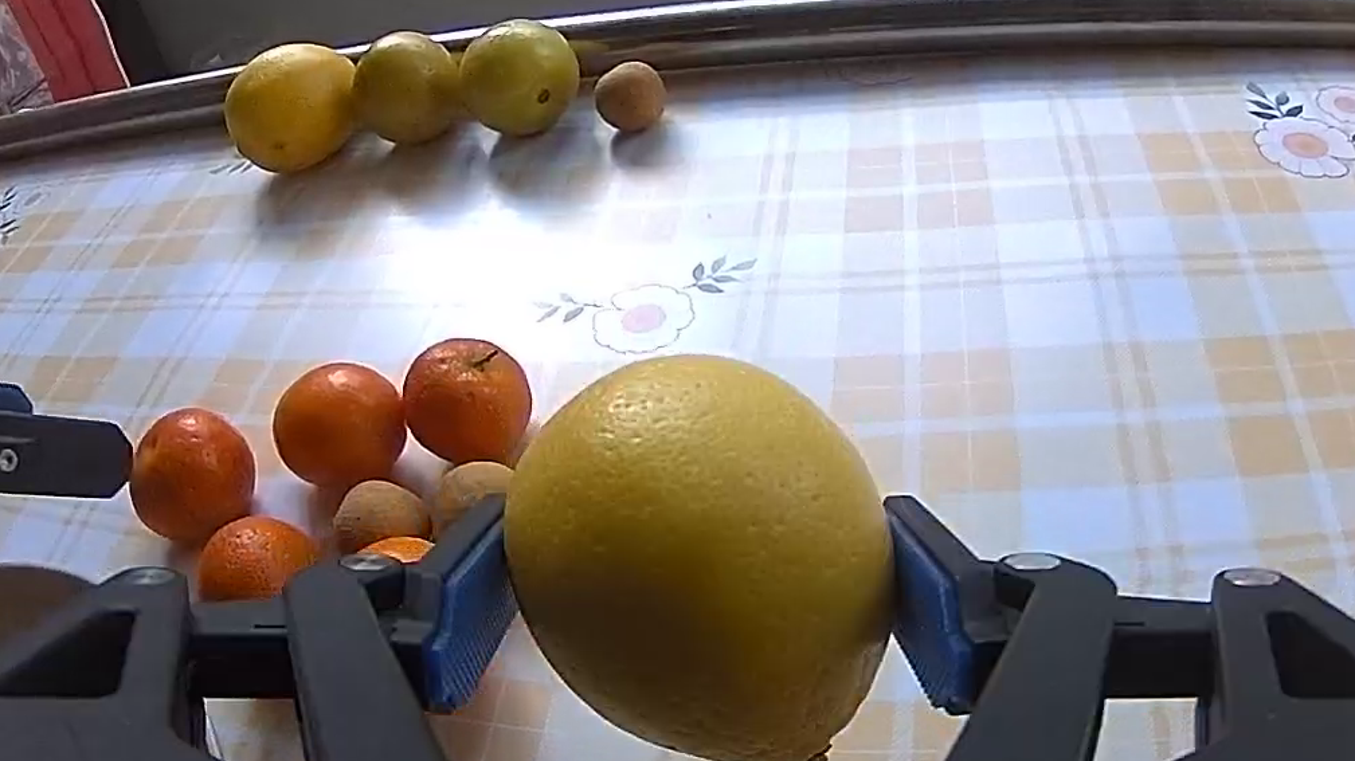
Does the large yellow lemon at (x=701, y=560) measure less than 0.9 inches from side to side?
Answer: No.
Distance of the long metal pole at (x=970, y=14) from the lens?
Answer: Approx. 15.0 inches.
i need the depth for the checked tablecloth at (x=1170, y=352)
Answer: Approx. 9.9 inches.
